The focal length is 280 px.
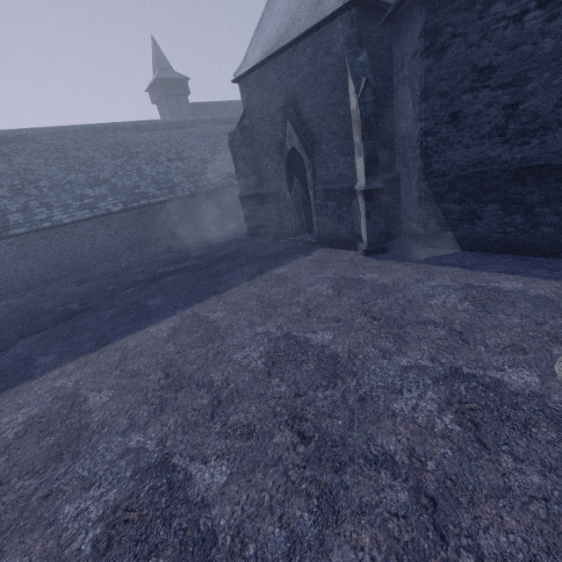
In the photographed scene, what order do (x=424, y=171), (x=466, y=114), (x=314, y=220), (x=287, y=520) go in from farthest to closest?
1. (x=314, y=220)
2. (x=424, y=171)
3. (x=466, y=114)
4. (x=287, y=520)

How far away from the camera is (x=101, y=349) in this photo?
7.50 meters

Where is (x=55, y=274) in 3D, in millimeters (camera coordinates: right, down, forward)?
(-13451, -393, 16781)

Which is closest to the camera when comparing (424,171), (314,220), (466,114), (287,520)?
(287,520)

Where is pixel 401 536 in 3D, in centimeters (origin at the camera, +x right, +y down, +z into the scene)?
(121, 255, 281)

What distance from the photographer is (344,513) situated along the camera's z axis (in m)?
3.08

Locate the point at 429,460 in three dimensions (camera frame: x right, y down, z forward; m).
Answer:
(1.81, 2.18, 3.42)

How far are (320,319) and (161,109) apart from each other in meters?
40.1

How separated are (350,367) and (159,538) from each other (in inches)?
140

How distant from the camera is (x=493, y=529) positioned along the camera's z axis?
2.73 m

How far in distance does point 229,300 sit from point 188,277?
12.5ft

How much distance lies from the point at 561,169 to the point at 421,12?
552 centimetres

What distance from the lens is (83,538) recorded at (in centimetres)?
334

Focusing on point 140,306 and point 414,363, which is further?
point 140,306

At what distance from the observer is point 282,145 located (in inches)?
500

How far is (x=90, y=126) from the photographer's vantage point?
21438 mm

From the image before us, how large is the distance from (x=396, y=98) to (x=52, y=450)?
13584mm

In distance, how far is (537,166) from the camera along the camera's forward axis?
6.96 meters

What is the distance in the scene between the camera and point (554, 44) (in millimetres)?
6039

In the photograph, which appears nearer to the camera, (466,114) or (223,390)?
(223,390)

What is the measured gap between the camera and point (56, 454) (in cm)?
457

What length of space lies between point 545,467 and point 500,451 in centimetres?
40

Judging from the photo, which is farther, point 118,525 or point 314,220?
point 314,220
